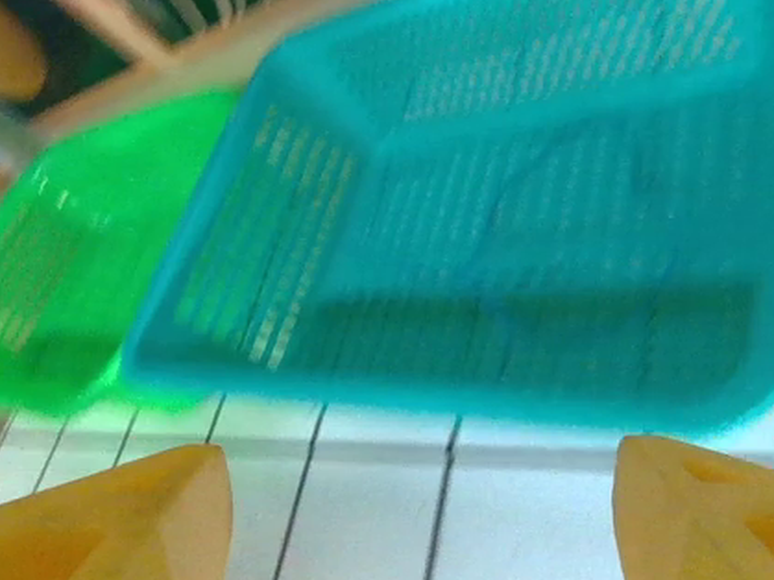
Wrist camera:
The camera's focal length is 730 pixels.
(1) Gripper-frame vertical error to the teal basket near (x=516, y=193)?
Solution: Down 11.5 centimetres.
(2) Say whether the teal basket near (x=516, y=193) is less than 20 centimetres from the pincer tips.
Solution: No.
